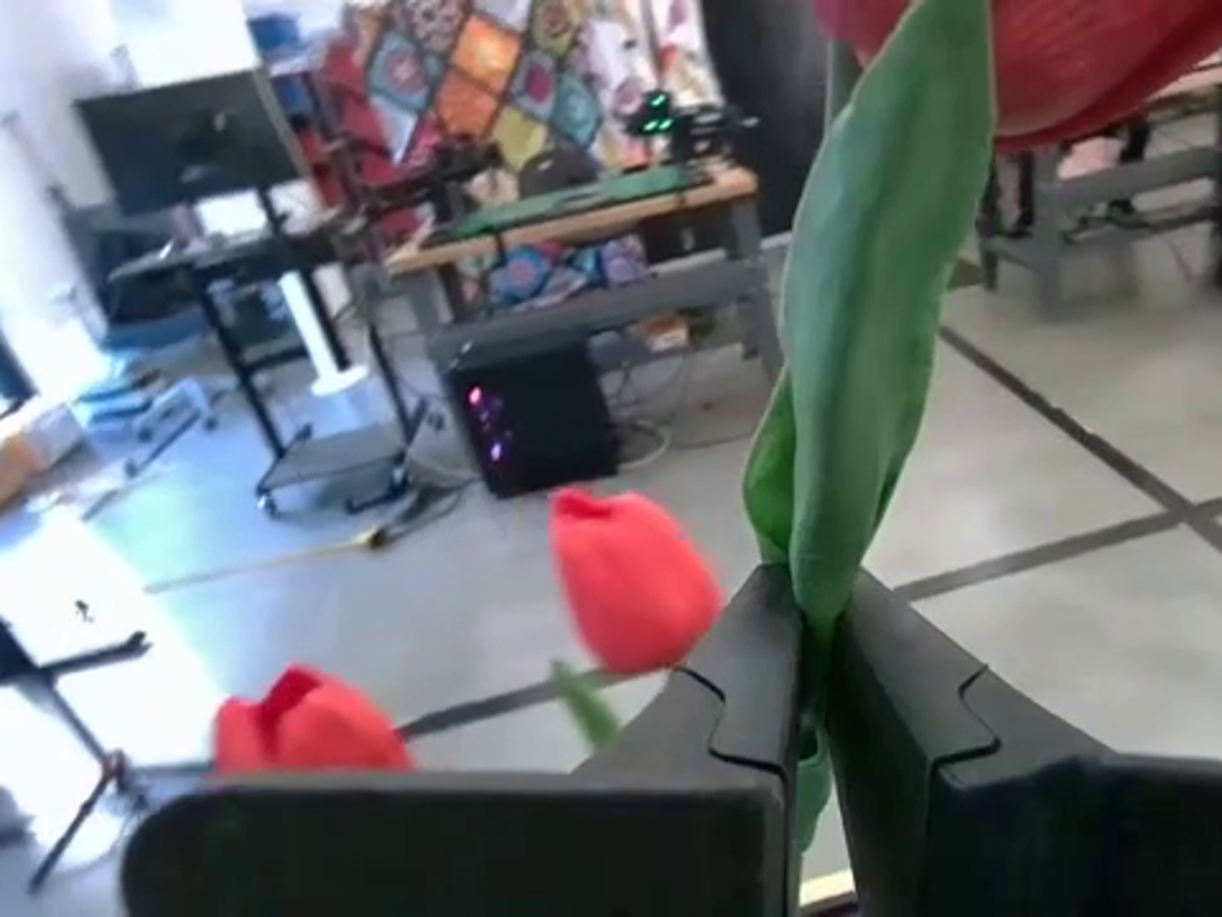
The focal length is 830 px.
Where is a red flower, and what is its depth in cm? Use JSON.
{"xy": [637, 582], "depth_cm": 18.7}
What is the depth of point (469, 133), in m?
4.548
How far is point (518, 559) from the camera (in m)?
2.512
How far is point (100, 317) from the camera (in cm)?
413.9
